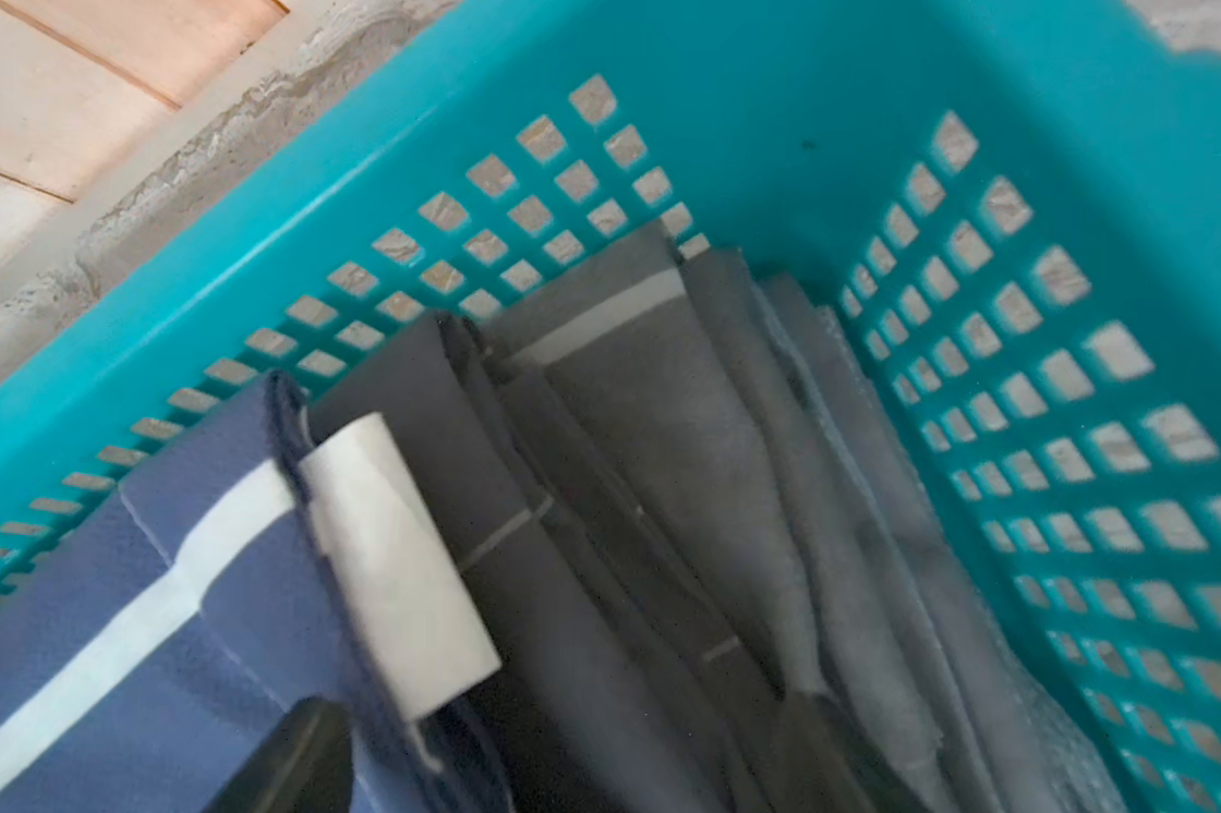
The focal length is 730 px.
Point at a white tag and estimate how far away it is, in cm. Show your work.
Position in the image: (383, 546)
Opposite edges: (344, 591), (443, 543)
Span in the image = √((443 − 344)² + (591 − 543)²) = 110 px
True span ≈ 1.6 cm
Depth = focal length × true span ÷ span in the image = 730 × 1.6 ÷ 110 = 10.6 cm
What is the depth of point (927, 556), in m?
0.13
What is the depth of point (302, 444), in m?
0.12
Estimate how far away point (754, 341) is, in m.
0.14
